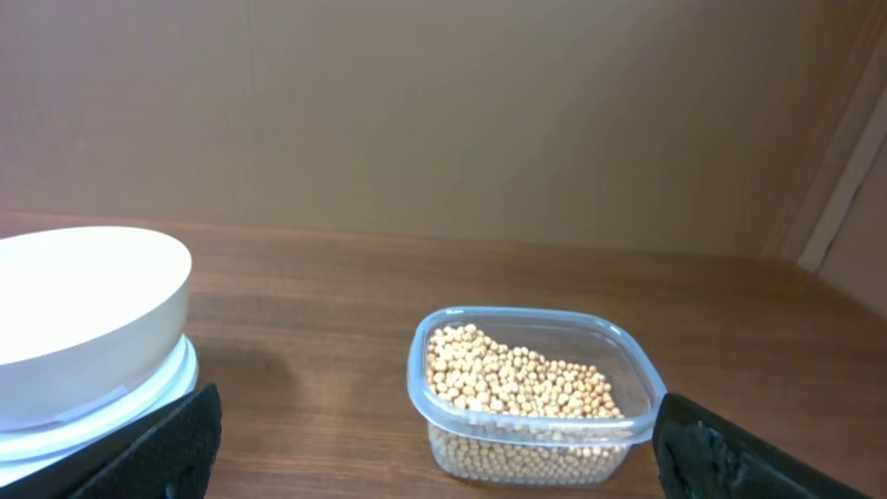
Q1. What lateral offset do the fingertips have to make up to be aligned with the white bowl at (93, 279)? Give it in cm. Count right as positive.
A1. -27.0

Q2. Forward gap along the tool axis between gripper tips and the white bowl at (93, 279)? Give it in cm.
A2. 23.1

